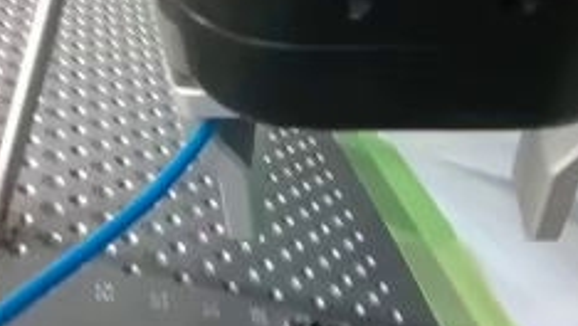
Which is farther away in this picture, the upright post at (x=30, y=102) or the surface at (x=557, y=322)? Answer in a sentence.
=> That's the surface at (x=557, y=322).
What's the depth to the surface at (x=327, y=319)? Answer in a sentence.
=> I'd say 31.1 centimeters.
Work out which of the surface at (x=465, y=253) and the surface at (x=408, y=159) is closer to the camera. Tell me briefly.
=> Should be the surface at (x=465, y=253).
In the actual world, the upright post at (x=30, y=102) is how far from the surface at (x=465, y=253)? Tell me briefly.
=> About 25.6 centimeters.
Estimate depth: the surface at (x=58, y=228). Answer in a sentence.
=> That's 29.4 centimeters.
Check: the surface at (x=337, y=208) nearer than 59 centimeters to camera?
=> Yes
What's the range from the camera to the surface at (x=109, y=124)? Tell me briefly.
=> 38.2 centimeters.
